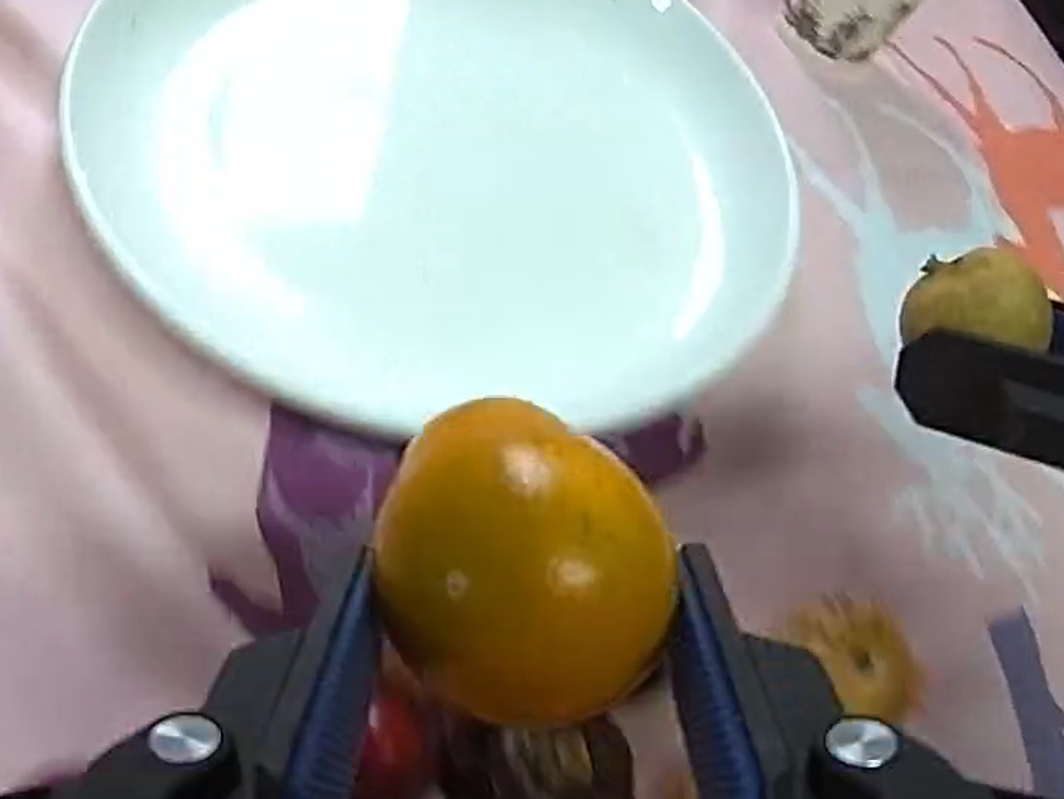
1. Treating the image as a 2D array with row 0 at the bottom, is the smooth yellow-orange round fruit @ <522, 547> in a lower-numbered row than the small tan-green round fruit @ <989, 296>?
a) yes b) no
a) yes
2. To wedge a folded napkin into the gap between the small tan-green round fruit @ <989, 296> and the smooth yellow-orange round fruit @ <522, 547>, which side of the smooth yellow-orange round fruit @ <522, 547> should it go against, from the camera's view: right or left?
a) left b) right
b) right
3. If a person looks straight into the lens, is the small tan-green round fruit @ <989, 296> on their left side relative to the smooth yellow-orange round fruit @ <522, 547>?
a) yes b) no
a) yes
